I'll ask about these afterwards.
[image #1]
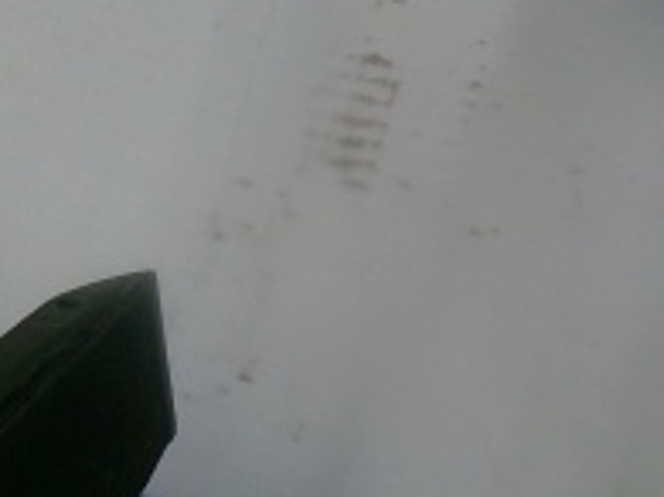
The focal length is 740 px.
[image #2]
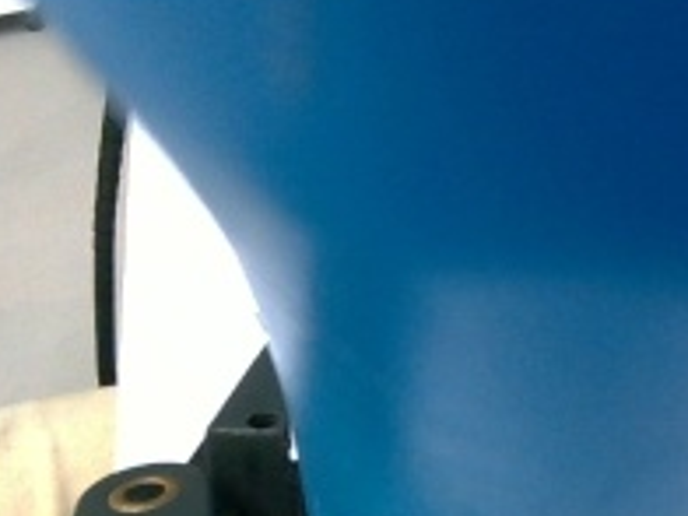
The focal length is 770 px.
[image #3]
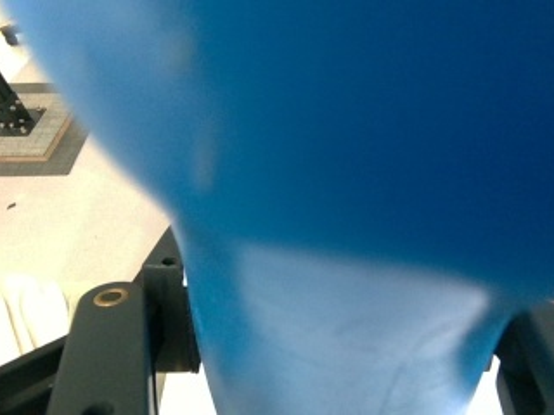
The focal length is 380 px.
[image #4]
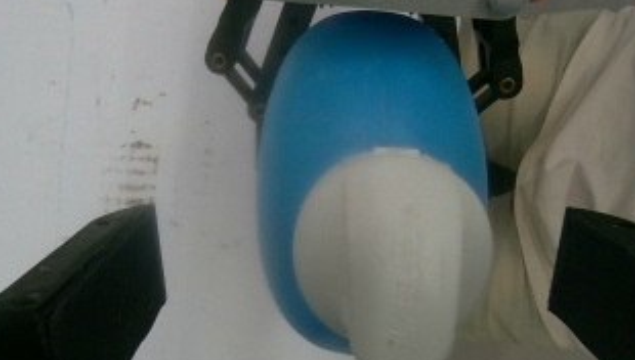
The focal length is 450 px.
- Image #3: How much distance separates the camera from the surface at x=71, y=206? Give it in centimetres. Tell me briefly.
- 128.4 centimetres from the camera.
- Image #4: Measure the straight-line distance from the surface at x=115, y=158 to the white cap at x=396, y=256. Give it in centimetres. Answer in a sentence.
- I get 34.1 centimetres.
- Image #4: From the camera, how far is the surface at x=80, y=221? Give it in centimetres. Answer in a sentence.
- I'd estimate 36.0 centimetres.
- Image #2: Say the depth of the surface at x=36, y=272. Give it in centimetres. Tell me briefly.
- 150.2 centimetres.
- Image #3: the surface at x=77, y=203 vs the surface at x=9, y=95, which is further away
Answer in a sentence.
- The surface at x=9, y=95 is the more distant one.
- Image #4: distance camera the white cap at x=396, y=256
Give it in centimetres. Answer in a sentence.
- It's about 6.9 centimetres away.
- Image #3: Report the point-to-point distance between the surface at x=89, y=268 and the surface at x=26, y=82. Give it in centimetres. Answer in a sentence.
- The distance is about 127.8 centimetres.
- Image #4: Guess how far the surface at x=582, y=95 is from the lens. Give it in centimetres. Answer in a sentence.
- Its depth is about 44.5 centimetres.
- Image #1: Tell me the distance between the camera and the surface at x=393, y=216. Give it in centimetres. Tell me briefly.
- About 39.9 centimetres.
